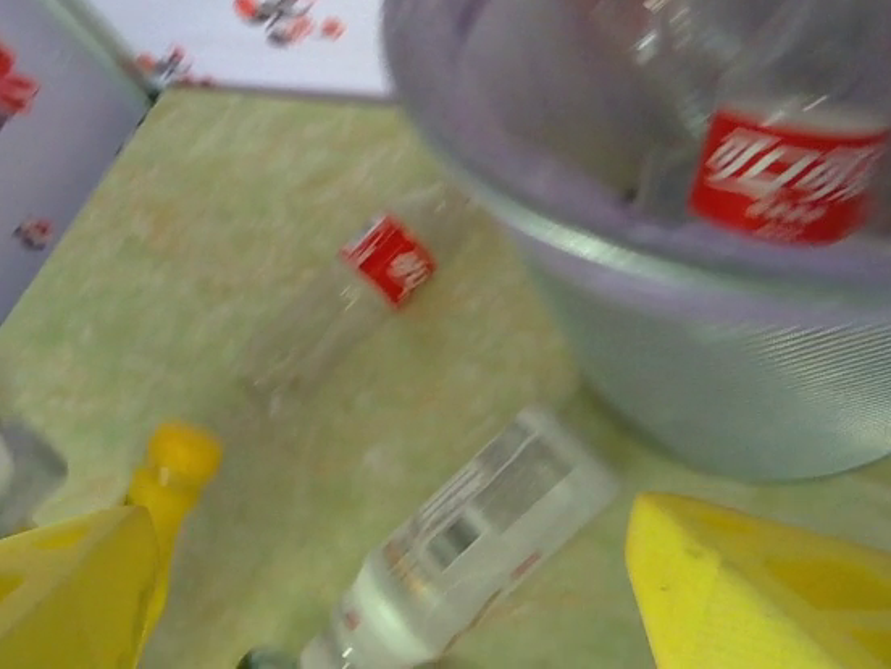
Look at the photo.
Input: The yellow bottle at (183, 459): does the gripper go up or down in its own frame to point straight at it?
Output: down
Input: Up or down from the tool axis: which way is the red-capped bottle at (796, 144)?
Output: up
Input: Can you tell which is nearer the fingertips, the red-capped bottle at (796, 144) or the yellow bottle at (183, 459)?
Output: red-capped bottle
